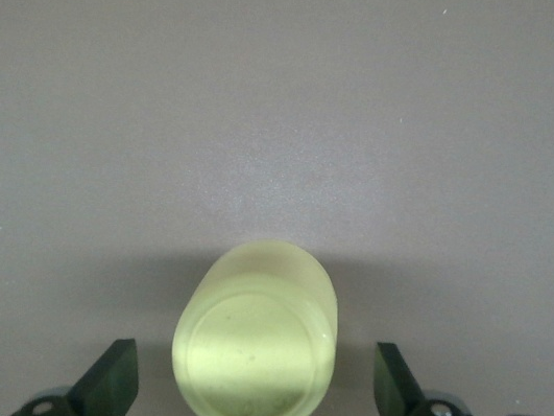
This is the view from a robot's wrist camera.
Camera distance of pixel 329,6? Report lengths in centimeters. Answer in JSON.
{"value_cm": 22.8}
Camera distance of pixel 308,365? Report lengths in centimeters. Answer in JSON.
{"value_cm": 13.5}
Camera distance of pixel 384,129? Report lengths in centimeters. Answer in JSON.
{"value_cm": 22.2}
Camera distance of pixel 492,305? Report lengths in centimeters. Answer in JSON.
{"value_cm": 21.4}
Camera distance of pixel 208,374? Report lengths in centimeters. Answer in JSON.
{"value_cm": 13.6}
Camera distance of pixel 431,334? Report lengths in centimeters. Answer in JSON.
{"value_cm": 21.4}
